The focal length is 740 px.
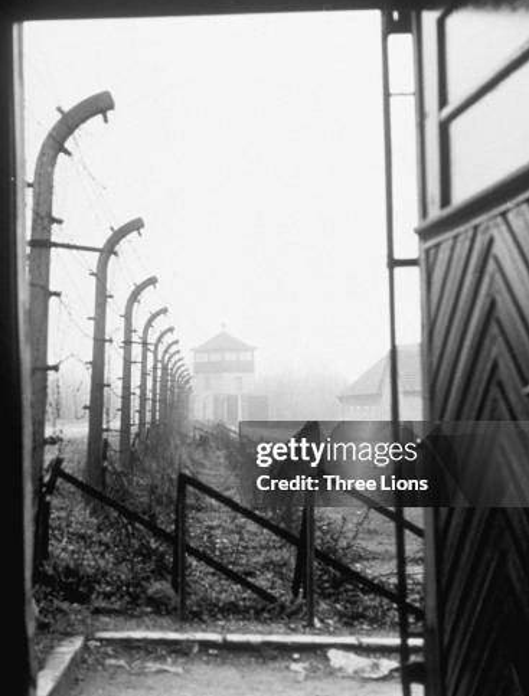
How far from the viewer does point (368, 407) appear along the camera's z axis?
49.7m

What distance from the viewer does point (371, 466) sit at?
18.6ft

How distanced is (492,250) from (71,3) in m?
2.47

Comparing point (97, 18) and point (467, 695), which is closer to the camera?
point (467, 695)

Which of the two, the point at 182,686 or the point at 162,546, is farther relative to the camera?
the point at 162,546

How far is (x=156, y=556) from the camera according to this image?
8721mm

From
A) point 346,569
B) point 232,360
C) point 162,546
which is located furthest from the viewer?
point 232,360

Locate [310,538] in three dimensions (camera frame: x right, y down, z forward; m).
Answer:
(0.44, 1.83, 7.21)

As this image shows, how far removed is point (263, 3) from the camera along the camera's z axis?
3.77 metres

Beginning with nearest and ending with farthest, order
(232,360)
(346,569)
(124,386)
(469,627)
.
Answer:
1. (469,627)
2. (346,569)
3. (124,386)
4. (232,360)

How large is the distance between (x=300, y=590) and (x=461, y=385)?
5308 mm

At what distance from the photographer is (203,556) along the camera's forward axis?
728cm

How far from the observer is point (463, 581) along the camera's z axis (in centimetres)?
321

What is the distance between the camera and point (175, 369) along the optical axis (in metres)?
32.3

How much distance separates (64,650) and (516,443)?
14.6 ft

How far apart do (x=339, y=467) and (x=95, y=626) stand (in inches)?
103

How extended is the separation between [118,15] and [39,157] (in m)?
4.44

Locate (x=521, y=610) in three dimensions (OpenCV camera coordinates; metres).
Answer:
(0.93, 0.95, 2.74)

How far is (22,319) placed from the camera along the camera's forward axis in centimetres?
397

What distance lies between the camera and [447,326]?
3360 mm

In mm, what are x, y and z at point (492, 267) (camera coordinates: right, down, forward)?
(905, -321, 2935)

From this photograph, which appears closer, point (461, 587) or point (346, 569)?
point (461, 587)

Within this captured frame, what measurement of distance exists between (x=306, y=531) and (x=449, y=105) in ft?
16.1
